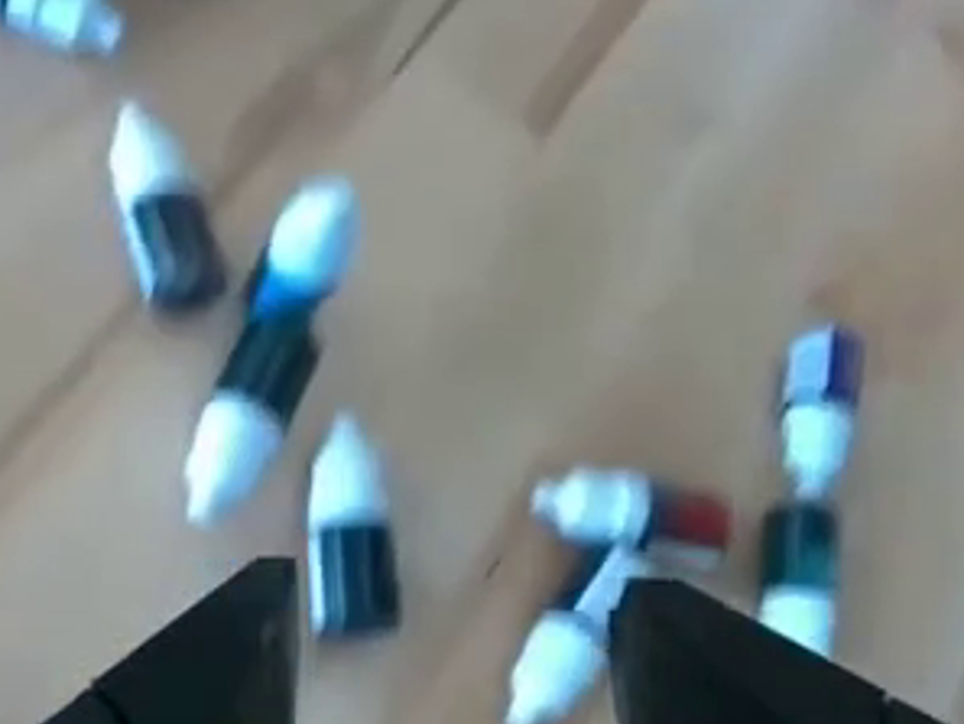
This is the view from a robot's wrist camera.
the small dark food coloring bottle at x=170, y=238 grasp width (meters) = 0.016
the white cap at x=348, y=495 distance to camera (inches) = 8.1
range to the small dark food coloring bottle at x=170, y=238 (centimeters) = 20.8
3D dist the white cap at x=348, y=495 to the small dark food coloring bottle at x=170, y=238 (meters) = 0.062
